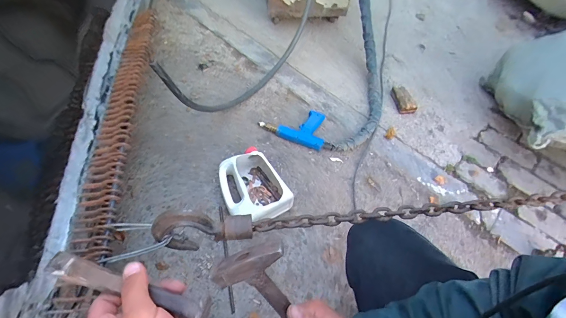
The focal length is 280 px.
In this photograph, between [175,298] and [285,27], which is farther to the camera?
[285,27]

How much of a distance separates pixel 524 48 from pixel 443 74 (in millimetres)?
301

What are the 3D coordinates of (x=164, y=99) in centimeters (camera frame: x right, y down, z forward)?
(-47.4, -24.0, 114.3)

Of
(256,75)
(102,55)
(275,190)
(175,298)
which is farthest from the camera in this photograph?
(256,75)

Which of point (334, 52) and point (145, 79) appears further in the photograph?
point (334, 52)

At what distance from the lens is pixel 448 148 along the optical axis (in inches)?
40.27

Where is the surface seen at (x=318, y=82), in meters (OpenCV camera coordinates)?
(0.155, -0.333, 1.233)

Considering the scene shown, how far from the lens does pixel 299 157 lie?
100.7 cm

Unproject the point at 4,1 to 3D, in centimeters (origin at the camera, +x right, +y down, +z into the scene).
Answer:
(-132.9, -75.2, 136.2)

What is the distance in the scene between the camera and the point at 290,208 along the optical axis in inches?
33.93

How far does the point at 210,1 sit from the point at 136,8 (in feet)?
3.13

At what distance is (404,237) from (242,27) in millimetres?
1294

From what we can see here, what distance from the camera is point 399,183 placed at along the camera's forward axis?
956 millimetres

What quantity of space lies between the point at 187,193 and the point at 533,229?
107.2 centimetres

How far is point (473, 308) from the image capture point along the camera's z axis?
0.34m

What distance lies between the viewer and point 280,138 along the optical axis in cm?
103.8

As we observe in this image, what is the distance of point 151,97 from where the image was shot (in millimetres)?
1144

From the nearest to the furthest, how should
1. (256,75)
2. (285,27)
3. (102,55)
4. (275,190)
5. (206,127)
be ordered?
1. (102,55)
2. (275,190)
3. (206,127)
4. (256,75)
5. (285,27)

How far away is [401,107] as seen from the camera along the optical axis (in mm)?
1105

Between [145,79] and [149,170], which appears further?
[145,79]

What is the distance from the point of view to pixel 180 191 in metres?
0.89

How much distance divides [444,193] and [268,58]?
2.995ft

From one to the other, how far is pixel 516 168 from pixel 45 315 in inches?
50.28
